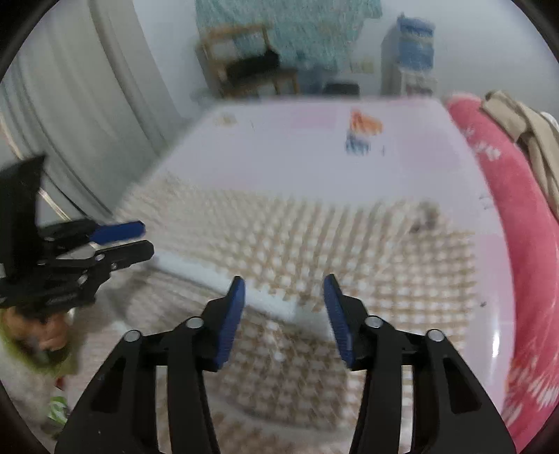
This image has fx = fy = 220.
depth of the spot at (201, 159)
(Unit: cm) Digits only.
34.3

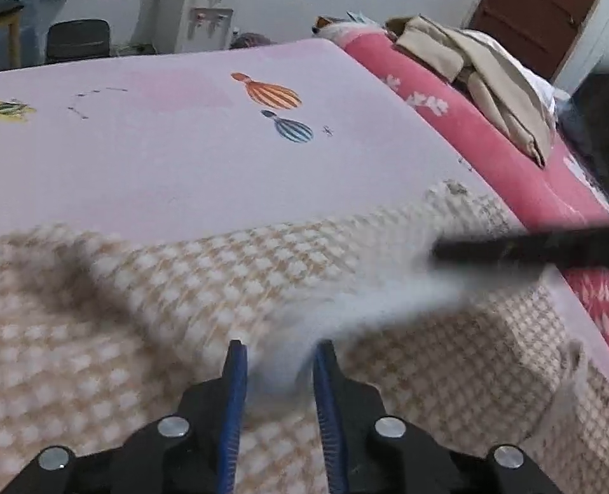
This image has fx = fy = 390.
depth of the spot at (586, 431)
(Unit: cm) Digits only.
19.3

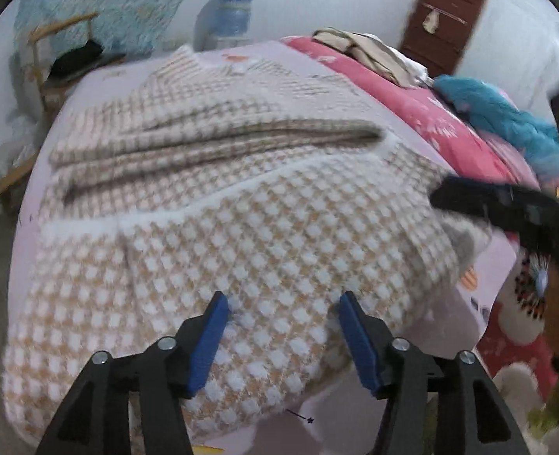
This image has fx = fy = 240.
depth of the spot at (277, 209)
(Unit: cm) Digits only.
14.1

